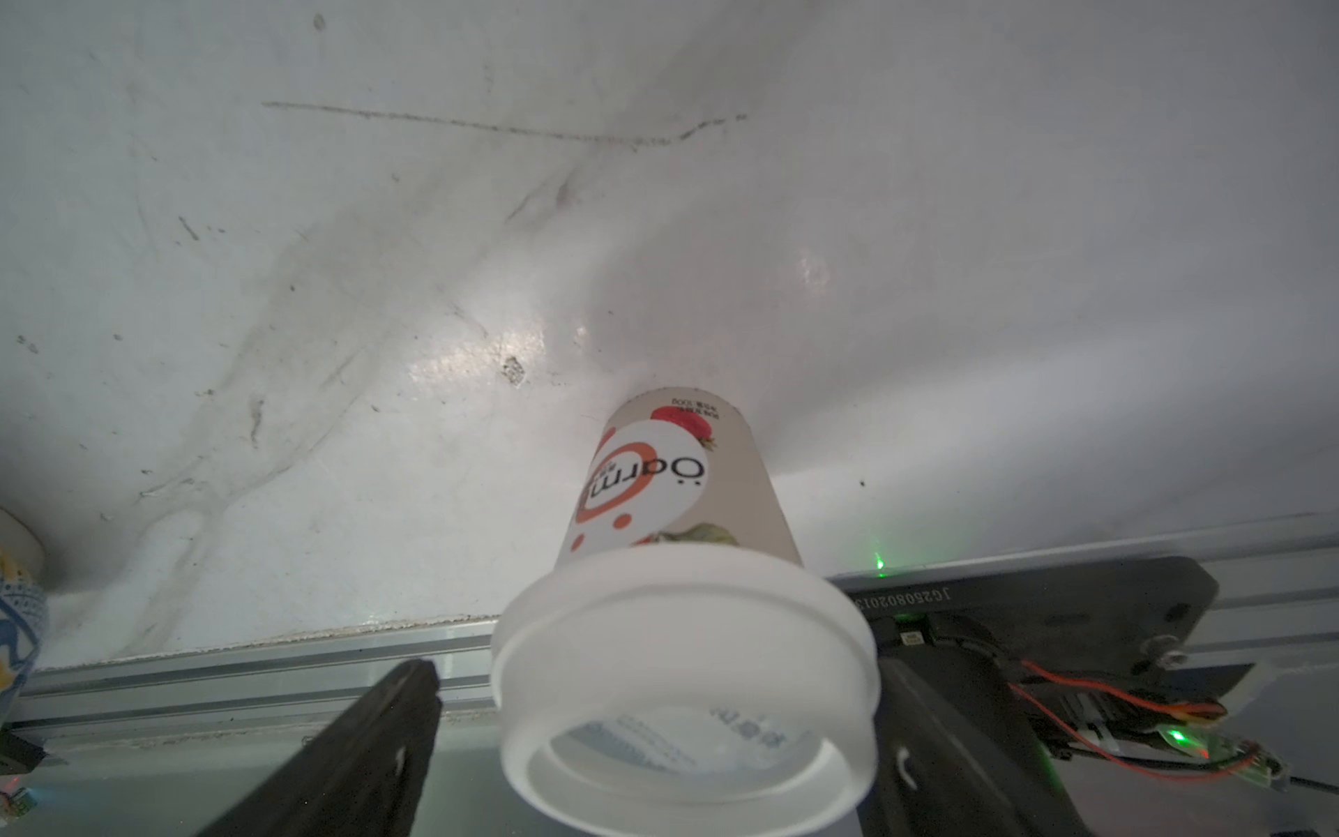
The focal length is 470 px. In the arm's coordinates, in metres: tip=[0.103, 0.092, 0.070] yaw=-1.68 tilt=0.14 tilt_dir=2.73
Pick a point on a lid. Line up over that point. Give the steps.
Lid: at (680, 638)
Spot straight below the gripper: (663, 476)
Error right in the picture ≈ 0.004 m
Error up in the picture ≈ 0.038 m, ignoring height (the point only appears below the landing spot because of the viewpoint)
Picture right, in the arm's axes = (cos(yaw), sin(yaw)) = (cos(-1.68), sin(-1.68)) = (-0.109, -0.994)
Picture up, in the arm's axes = (-sin(yaw), cos(yaw)) = (0.994, -0.109)
Move = error right * picture right + error up * picture up = 0.004 * (-0.109, -0.994) + 0.038 * (0.994, -0.109) = (0.037, -0.008) m
Goal = tip + move = (0.103, 0.092) + (0.037, -0.008) = (0.140, 0.084) m
Distance to move = sqrt(0.037^2 + (-0.008)^2) = 0.038 m
Lined up before the move (within 0.02 m)? 0.038 >= 0.02, so no
